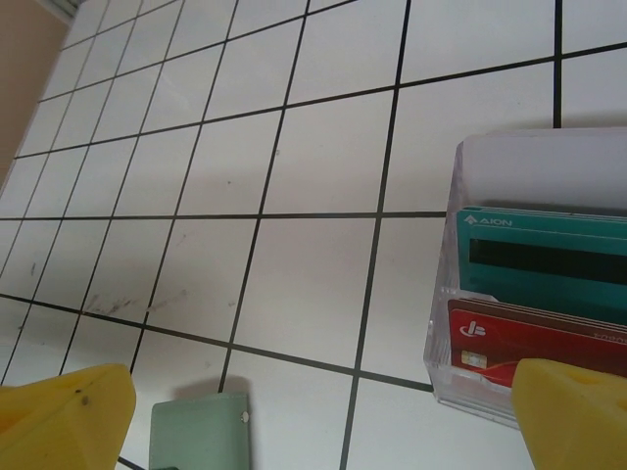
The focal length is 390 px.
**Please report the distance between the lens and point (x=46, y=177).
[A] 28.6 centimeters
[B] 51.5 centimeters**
B

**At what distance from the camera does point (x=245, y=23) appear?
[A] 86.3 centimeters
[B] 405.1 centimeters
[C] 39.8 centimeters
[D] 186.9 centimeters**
C

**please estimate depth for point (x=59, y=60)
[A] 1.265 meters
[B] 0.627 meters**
B

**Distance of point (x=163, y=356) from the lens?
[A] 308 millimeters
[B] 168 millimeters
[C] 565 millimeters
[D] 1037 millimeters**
A

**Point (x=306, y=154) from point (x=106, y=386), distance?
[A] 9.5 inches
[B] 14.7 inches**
A

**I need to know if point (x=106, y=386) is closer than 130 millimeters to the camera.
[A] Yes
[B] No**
A

